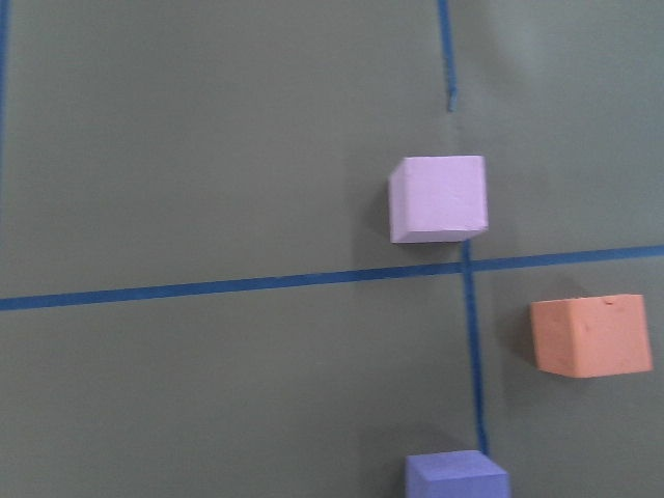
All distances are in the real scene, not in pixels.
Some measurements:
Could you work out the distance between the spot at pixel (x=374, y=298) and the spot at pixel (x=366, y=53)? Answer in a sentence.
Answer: The vector from the spot at pixel (x=374, y=298) to the spot at pixel (x=366, y=53) has a length of 0.230 meters.
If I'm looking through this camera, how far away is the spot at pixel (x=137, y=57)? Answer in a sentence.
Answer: The spot at pixel (x=137, y=57) is at a depth of 0.435 meters.
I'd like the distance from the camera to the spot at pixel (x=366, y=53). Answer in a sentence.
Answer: The distance between the camera and the spot at pixel (x=366, y=53) comes out to 0.453 meters.
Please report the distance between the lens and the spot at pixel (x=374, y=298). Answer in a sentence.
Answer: The image puts the spot at pixel (x=374, y=298) at a depth of 0.421 meters.
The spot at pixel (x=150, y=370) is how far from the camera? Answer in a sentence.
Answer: The camera sees the spot at pixel (x=150, y=370) at a depth of 0.399 meters.
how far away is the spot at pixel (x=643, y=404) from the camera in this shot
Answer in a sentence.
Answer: The distance between the camera and the spot at pixel (x=643, y=404) comes out to 0.429 meters.
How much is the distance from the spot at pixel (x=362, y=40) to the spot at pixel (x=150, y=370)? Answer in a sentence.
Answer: The straight-line distance between the spot at pixel (x=362, y=40) and the spot at pixel (x=150, y=370) is 0.352 meters.
